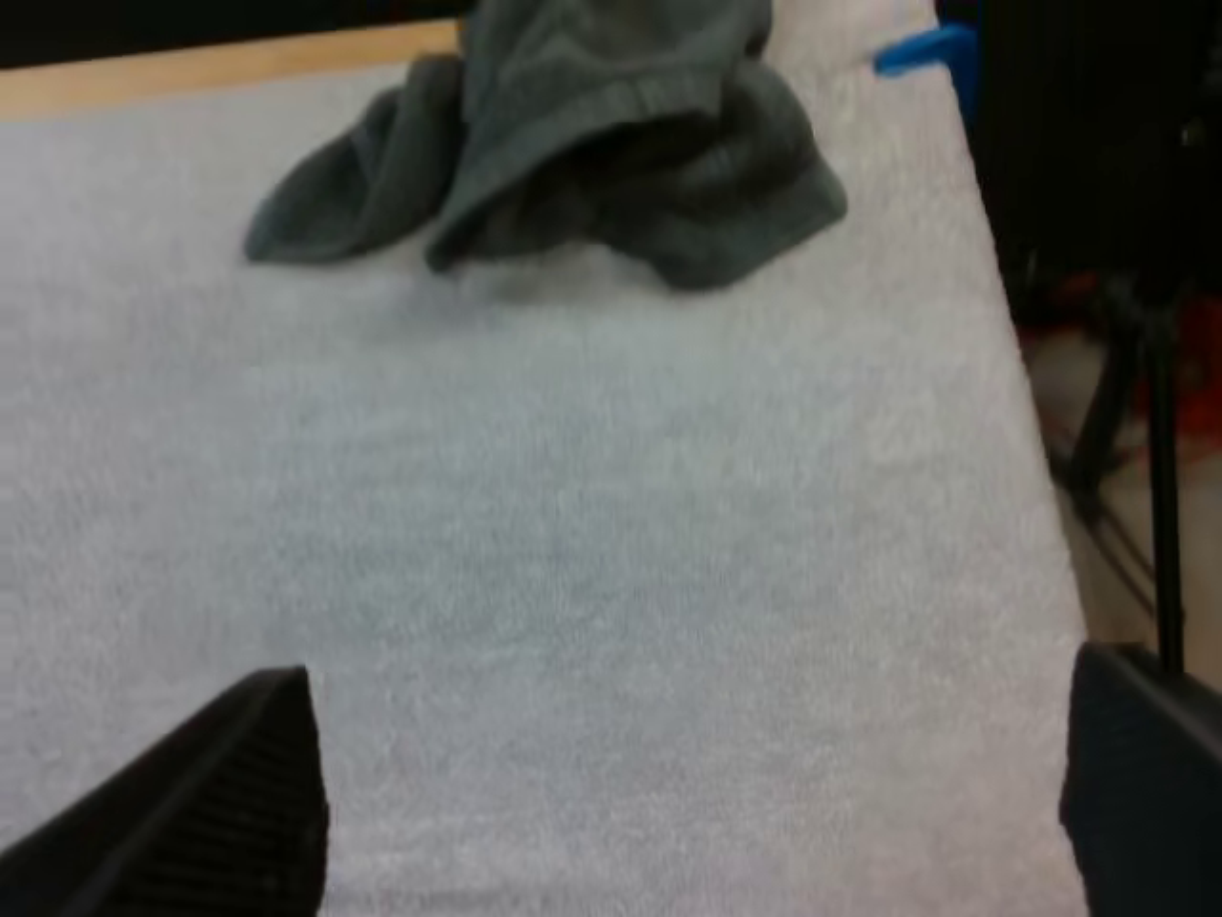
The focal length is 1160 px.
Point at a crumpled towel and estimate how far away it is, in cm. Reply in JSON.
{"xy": [573, 134], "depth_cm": 51.4}
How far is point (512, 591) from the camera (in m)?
0.49
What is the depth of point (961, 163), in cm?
59.6
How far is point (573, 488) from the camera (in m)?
0.52
